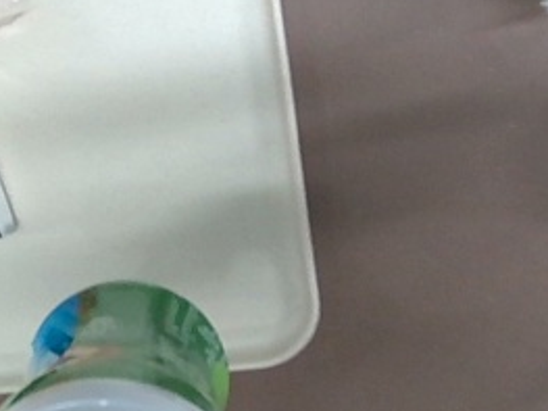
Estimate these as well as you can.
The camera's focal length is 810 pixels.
(1) Quick one: depth of the surface at (432,144)?
Solution: 39.6 cm
(2) Where along the depth axis is the tray at (157,67), counting from the camera?
Solution: 37.7 cm
(3) What is the distance between the camera and the surface at (426,44)?
Solution: 38.0 cm
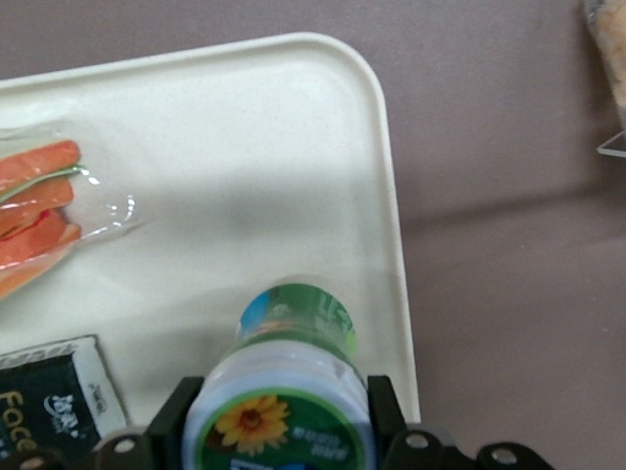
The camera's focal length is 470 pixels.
(4) Quick one: depth of the green gum at (279,413)?
Solution: 12.5 cm
(5) Where along the depth axis is the surface at (493,93), counting from the camera?
Solution: 20.8 cm
(6) What is the distance between the camera and the surface at (26,251)?
Solution: 18.7 cm
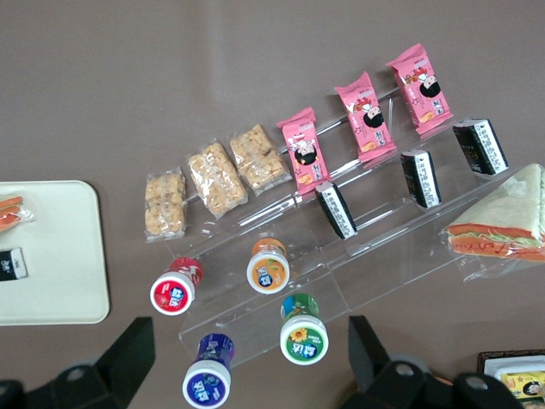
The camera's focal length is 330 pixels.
(7) Quick one: depth of the green gum at (303,338)?
Solution: 37.2 cm
(8) Where along the depth axis is the surface at (428,43), counting from the camera?
Solution: 53.5 cm
(9) What is the distance between the camera and the surface at (363,72)?
Solution: 54.0 cm
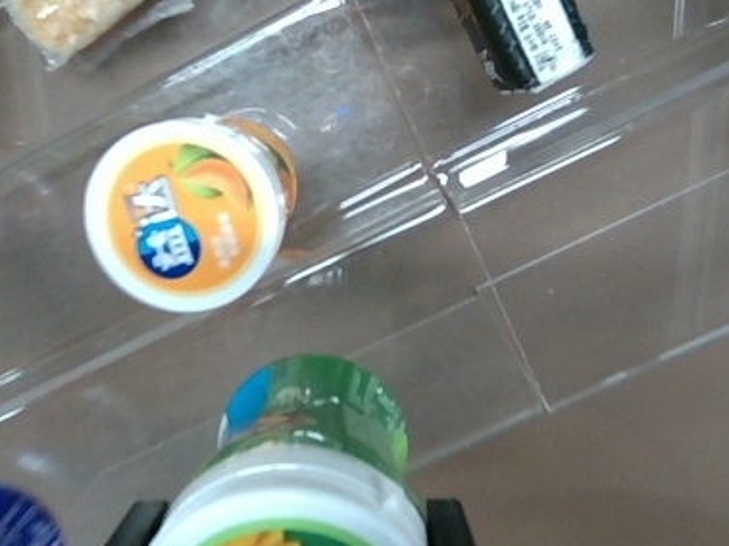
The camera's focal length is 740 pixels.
(10) Quick one: depth of the orange-lidded jar at (189,214)?
Solution: 20.6 cm
(11) Where along the depth axis is the surface at (376,460), counting from the camera?
Solution: 14.6 cm
(12) What is the distance between the camera and the surface at (564,193)?
Solution: 36.1 cm
